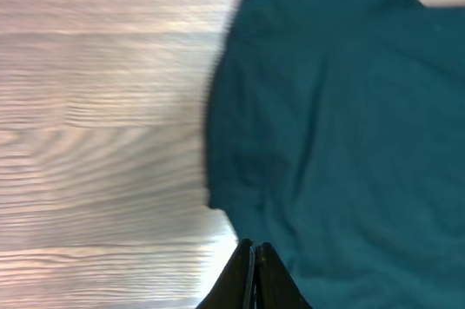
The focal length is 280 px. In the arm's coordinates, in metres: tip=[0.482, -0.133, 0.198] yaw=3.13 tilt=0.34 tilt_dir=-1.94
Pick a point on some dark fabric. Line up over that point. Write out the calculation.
Dark fabric: at (371, 125)
Where the gripper would land: (233, 158)
Error right in the image ≈ 0.149 m
Error up in the image ≈ 0.036 m
Image right, in the arm's axes = (cos(yaw), sin(yaw)) = (cos(3.13), sin(3.13)) = (-1.000, 0.012)
Image up, in the arm's axes = (-sin(yaw), cos(yaw)) = (-0.012, -1.000)
Move = error right × image right + error up × image up = 0.149 × (-1.000, 0.012) + 0.036 × (-0.012, -1.000) = (-0.149, -0.034) m
New position = tip + move = (0.482, -0.133) + (-0.149, -0.034) = (0.333, -0.167) m
Distance to move = √((-0.149)² + (-0.034)²) = 0.153 m
Lined up before moving (within 0.02 m)? 0.153 ≥ 0.02, so no
